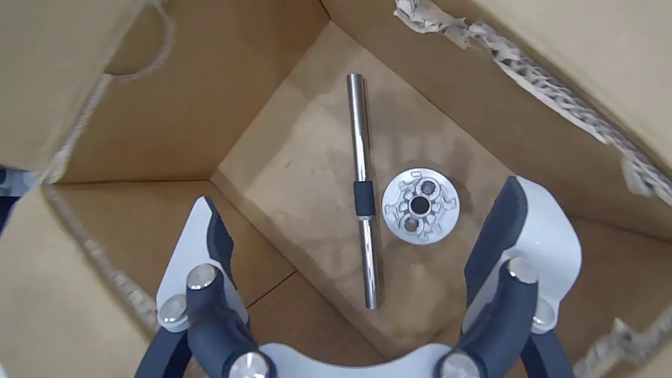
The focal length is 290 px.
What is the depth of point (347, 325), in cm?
28.1
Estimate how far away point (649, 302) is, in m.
0.12
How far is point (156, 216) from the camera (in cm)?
22.4
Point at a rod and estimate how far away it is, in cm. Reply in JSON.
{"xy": [356, 84], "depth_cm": 27.6}
